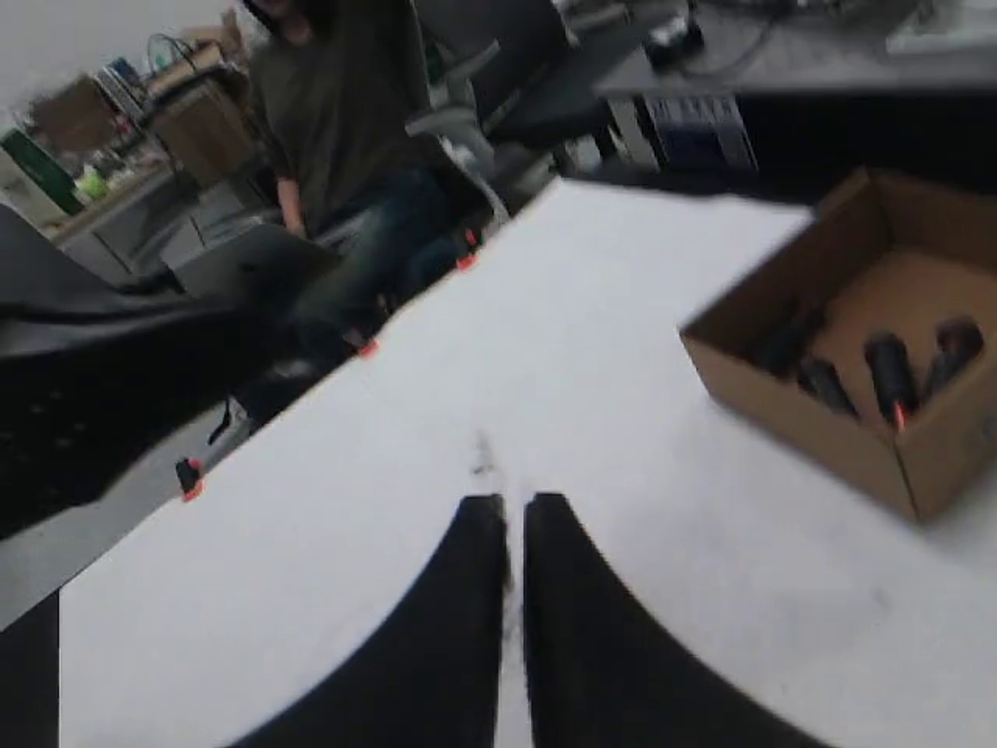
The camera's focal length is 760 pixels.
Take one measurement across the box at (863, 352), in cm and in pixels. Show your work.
True size: about 16.6 cm
Endpoints: (802, 451), (963, 193)
Apparent size = sqrt((963 - 802)^2 + (451 - 193)^2) = 304 px
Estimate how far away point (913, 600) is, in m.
0.318
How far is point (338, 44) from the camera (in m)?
1.788
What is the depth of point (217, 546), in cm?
59.0
